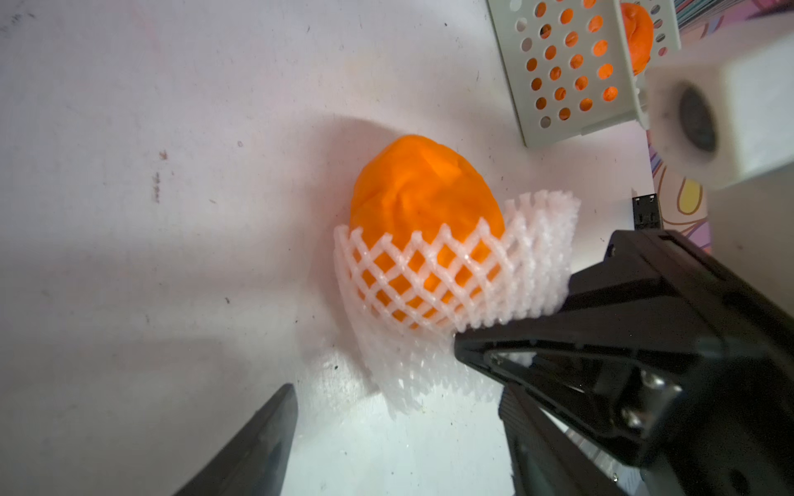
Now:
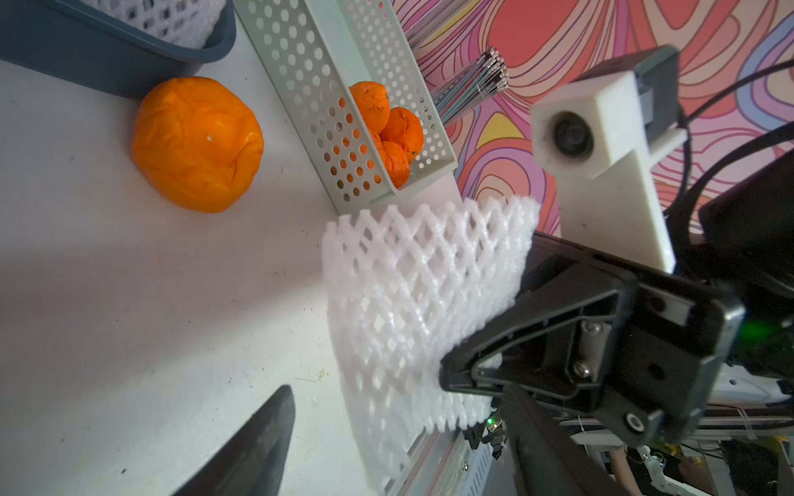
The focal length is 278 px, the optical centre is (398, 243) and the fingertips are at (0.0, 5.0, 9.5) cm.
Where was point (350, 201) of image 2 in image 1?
[548, 128]
